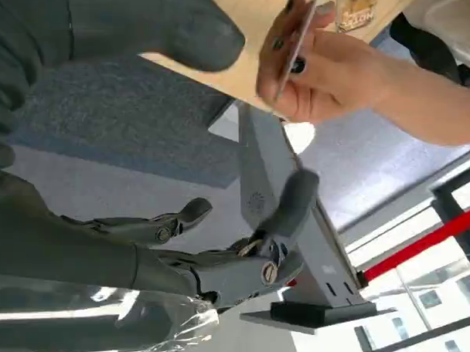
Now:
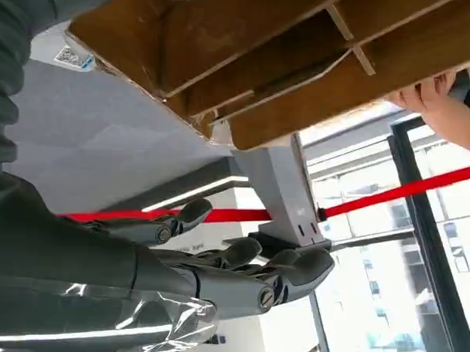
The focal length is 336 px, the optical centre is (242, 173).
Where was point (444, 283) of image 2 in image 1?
out of view
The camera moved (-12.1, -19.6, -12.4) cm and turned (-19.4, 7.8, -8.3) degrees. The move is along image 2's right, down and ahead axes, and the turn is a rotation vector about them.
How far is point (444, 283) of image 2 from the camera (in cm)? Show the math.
In image 1: out of view, so can't triangulate
Depth: about 274.1 cm
